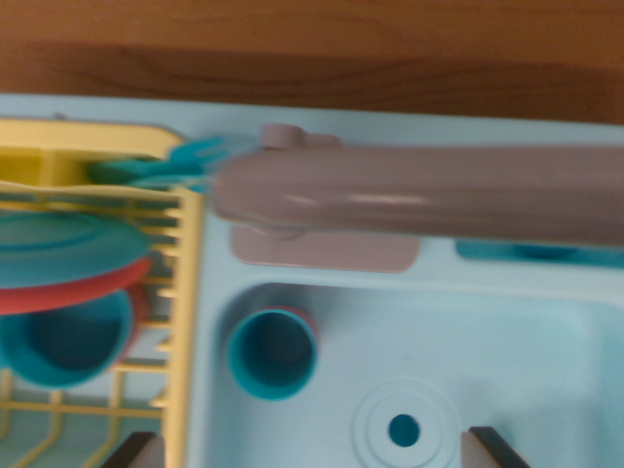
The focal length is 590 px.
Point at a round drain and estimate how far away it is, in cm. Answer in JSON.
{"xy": [406, 424], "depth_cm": 33.7}
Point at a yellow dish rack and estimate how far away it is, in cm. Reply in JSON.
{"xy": [46, 155], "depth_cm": 27.7}
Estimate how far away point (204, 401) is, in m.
0.28
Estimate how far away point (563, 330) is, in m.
0.33
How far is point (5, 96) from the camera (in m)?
0.29
